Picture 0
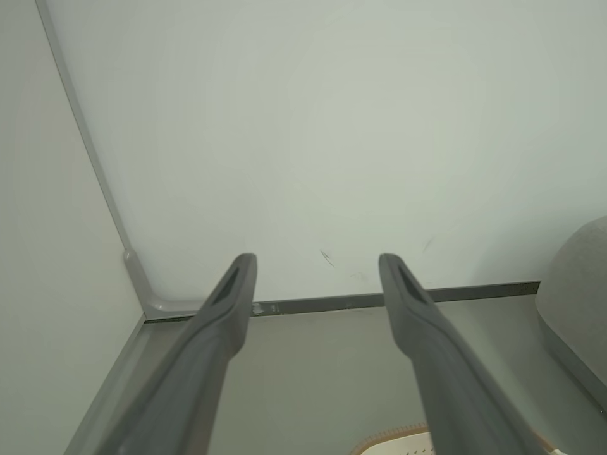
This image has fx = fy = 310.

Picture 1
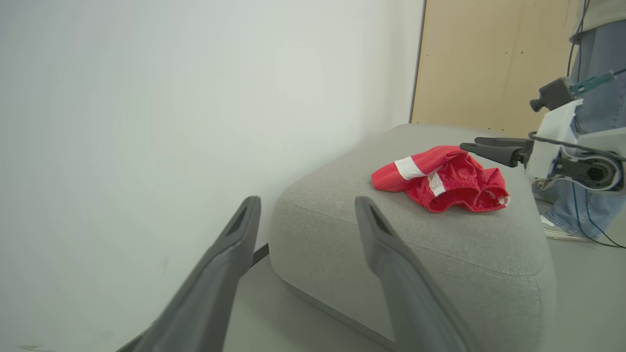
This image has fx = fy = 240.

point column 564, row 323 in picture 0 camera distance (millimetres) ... 574
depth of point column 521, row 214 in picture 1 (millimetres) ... 460
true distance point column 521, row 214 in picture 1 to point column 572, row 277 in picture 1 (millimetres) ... 607
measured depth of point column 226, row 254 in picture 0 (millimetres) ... 836
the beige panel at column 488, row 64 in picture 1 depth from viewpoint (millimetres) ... 1715
